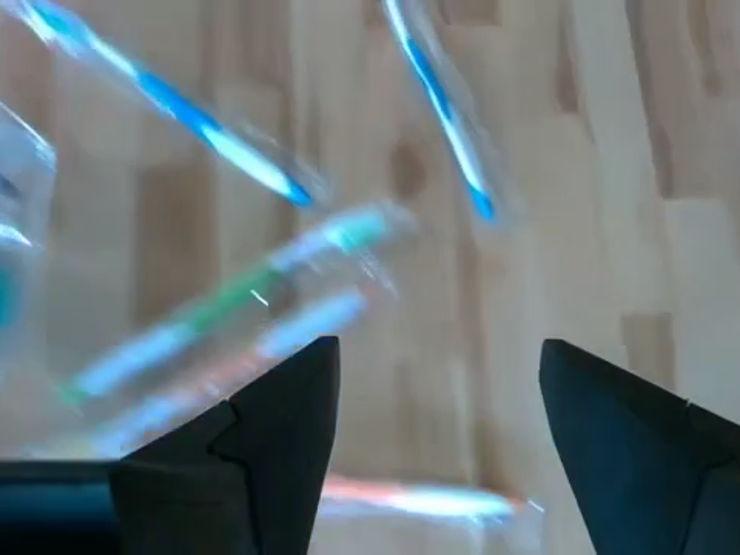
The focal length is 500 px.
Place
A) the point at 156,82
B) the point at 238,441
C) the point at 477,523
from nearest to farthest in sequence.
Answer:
the point at 238,441, the point at 477,523, the point at 156,82

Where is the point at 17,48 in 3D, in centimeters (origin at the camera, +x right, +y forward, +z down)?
(-19.7, 28.9, -12.9)

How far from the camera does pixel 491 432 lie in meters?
0.26

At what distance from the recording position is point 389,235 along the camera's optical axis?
0.914 feet

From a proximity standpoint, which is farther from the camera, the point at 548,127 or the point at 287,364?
the point at 548,127

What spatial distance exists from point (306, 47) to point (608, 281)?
0.23 meters

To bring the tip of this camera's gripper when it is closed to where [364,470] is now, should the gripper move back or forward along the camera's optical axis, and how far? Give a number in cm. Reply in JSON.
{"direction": "forward", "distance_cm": 14.6}

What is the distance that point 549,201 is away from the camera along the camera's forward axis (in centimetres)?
29.4

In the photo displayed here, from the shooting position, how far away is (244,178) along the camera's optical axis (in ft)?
0.93

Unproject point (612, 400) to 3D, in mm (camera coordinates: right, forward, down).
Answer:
(37, 74, 19)

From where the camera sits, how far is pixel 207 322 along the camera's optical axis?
261 millimetres

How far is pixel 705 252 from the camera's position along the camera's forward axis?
0.29m

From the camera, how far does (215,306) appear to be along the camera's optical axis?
0.26 m

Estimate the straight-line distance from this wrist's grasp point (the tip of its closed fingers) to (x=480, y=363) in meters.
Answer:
0.17

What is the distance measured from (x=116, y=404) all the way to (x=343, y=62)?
8.92 inches

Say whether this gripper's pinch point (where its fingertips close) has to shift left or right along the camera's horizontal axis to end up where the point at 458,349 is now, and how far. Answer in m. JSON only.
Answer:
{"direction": "right", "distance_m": 0.033}

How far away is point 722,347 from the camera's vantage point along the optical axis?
28.3 cm

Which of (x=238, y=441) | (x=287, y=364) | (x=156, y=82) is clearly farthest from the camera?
(x=156, y=82)

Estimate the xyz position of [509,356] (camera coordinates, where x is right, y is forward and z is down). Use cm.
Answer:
(7.7, 27.3, 4.4)

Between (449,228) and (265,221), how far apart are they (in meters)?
0.10

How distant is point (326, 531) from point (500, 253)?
0.17m

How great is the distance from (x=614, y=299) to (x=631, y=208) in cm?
5.9

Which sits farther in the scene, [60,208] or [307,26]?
[307,26]

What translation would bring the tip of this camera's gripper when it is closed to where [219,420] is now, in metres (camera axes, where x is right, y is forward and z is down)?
(-0.036, -0.039, 0.000)

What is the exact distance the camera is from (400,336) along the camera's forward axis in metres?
0.27

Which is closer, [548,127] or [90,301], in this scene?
[90,301]

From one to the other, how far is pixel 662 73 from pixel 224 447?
367 mm
